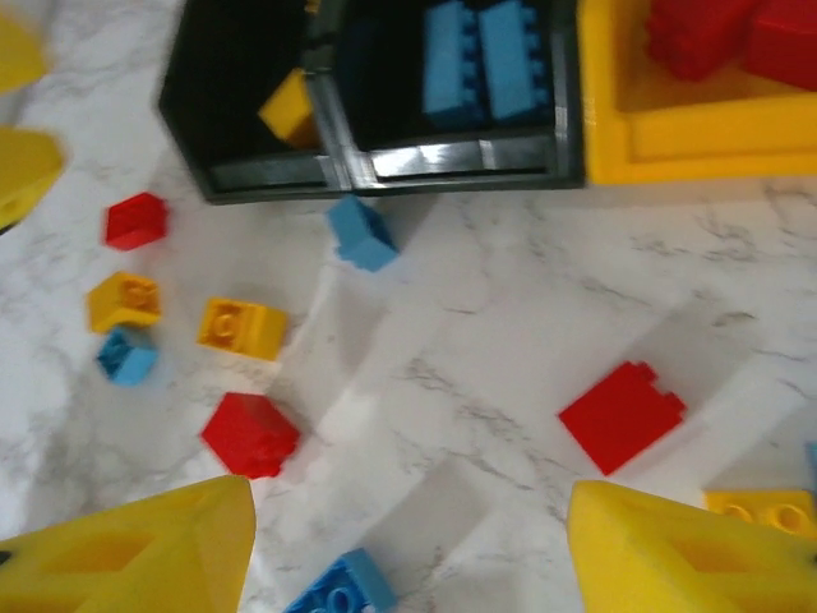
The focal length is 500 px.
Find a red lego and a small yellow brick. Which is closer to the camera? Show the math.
Red lego: pixel (622, 415), depth ≈ 20.3 cm
Small yellow brick: pixel (787, 510), depth ≈ 16.9 cm
Depths: 16.9 < 20.3
Closer: small yellow brick
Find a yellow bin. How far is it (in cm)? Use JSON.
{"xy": [656, 127], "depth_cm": 19.2}
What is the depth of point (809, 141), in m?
0.175
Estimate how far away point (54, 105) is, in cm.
52.3
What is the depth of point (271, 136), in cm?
35.2
